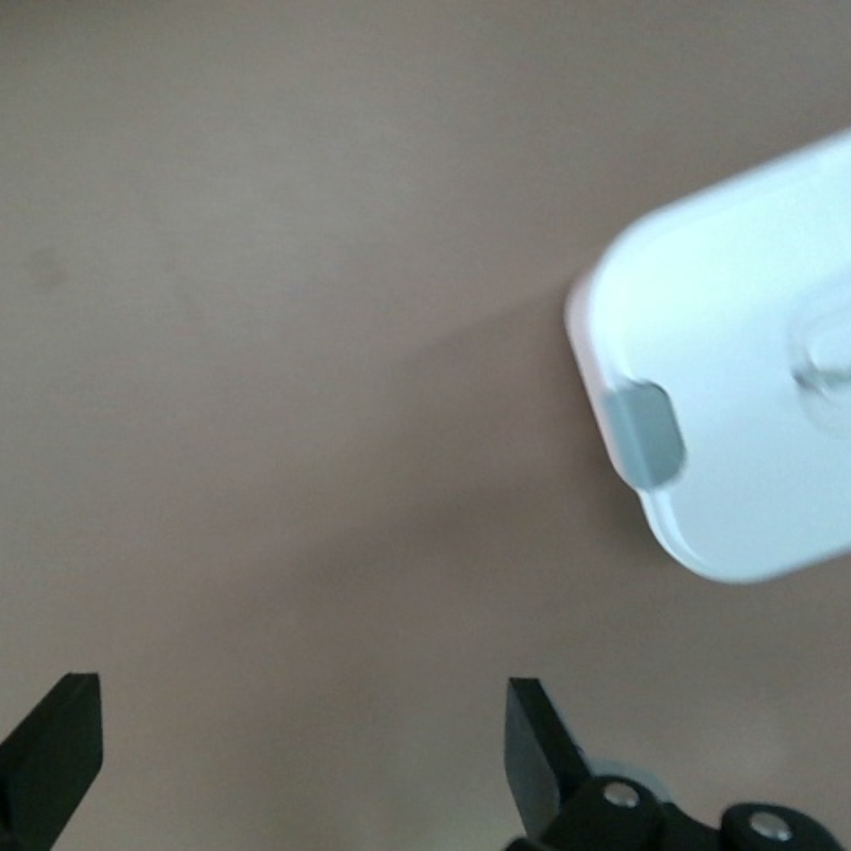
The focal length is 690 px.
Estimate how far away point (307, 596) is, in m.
0.582
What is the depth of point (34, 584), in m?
0.576
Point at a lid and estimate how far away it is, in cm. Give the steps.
Pixel: (740, 327)
Edge pixels: (726, 183), (850, 549)
Size in the image = √((850 − 726)² + (549 − 183)²) = 386 px
Actual size ≈ 24.4 cm
Distance from the camera = focal length × actual size / size in the image = 690 × 24.4 / 386 = 43.6 cm
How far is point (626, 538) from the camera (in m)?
0.577
